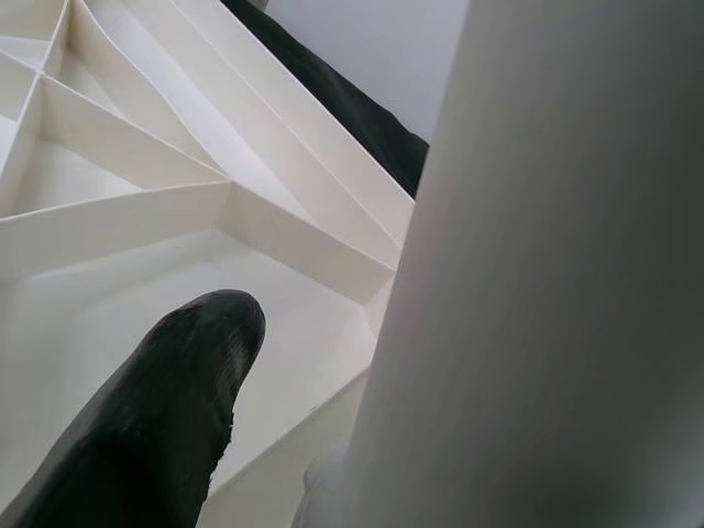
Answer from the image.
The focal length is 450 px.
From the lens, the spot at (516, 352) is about 6.0 centimetres away.
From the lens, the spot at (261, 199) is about 25.8 centimetres away.
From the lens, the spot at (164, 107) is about 28.2 centimetres away.
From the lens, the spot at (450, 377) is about 6.8 centimetres away.
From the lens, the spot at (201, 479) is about 6.7 centimetres away.
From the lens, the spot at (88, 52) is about 29.8 centimetres away.
